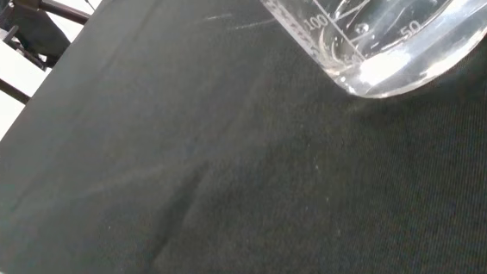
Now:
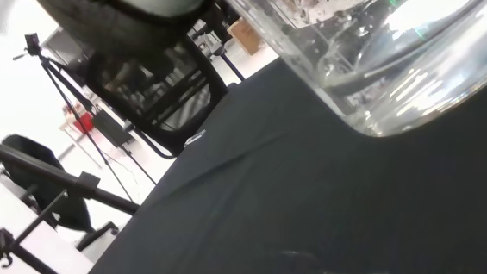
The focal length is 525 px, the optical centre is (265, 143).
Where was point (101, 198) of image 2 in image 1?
[52, 10]
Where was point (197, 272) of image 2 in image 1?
[130, 57]
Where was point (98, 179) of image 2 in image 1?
out of view
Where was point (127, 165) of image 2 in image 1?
hidden
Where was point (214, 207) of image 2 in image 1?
out of view
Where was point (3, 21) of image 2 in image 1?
out of view
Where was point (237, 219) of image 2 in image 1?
[171, 2]
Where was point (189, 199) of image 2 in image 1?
out of view
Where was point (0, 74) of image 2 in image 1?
out of view
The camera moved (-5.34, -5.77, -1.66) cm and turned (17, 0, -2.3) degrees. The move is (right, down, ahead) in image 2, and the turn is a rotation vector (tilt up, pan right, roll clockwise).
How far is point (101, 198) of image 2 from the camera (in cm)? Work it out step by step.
In image 1: (52, 10)
Lens distortion: small
Corrected for the turn = (52, 10) rotated by (-17, 0, 2.3) degrees = (61, 160)
Shift in x = 61 − 101 = -40 px
Pixels from centre = 61 − 265 = -204 px
Depth = (focal length × move right − pixels from centre × move ahead) / shift = (525 × (-5.34) − (-204) × (-1.66)) / (-40) = (-2803.5 − 338.64) / (-40) = -3142.14 / (-40) = 78.6 cm
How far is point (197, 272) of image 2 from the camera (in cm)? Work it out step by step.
In image 1: (130, 57)
Lens distortion: small
Corrected for the turn = (130, 57) rotated by (-17, 0, 2.3) degrees = (131, 209)
Shift in x = 131 − 197 = -66 px
Pixels from centre = 131 − 265 = -134 px
Depth = (focal length × move right − pixels from centre × move ahead) / shift = (525 × (-5.34) − (-134) × (-1.66)) / (-66) = (-2803.5 − 222.44) / (-66) = -3025.94 / (-66) = 45.8 cm
